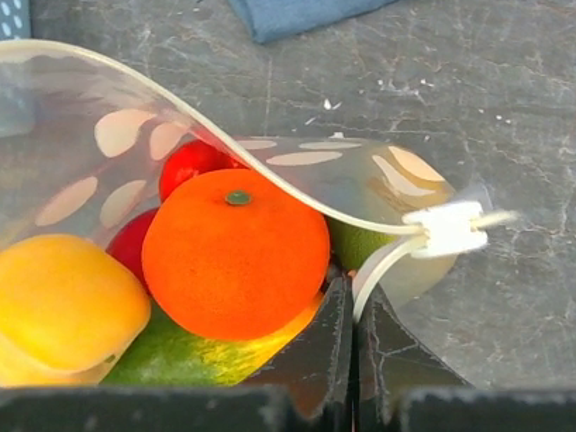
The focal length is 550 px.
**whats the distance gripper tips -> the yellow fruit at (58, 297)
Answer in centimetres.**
12 cm

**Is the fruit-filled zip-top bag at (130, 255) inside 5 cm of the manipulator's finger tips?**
no

